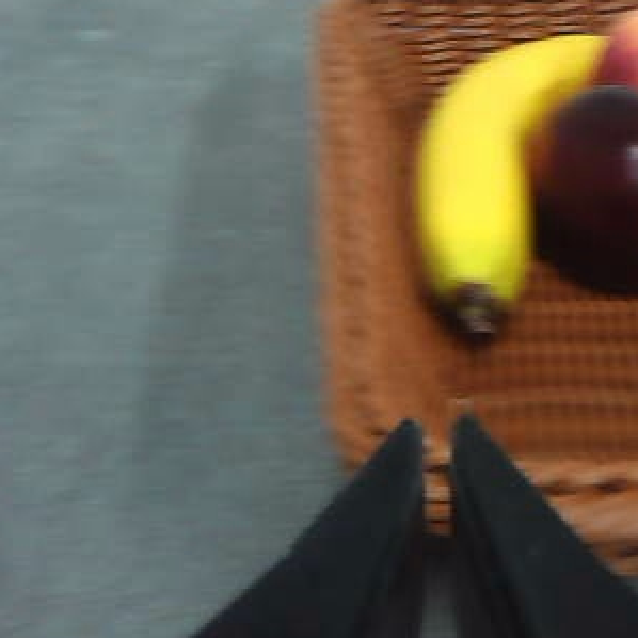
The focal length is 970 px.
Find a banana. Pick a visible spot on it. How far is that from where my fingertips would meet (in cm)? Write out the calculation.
Where the fingertips would meet: pixel (446, 446), depth: about 12.3 cm
Banana: pixel (472, 201), depth: about 30.1 cm
Ahead = object depth - fingertip depth = 30.1 - 12.3 = 17.8 cm
Right of the fingertips: about 1.0 cm
Down from the fingertips: about -3.3 cm
Distance = sqrt(ahead^2 + right^2 + down^2) = sqrt(17.8^2 + 1.0^2 + (-3.3)^2) = 18.1 cm
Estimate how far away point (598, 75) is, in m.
0.362
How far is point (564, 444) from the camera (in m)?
0.269
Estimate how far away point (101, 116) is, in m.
0.444
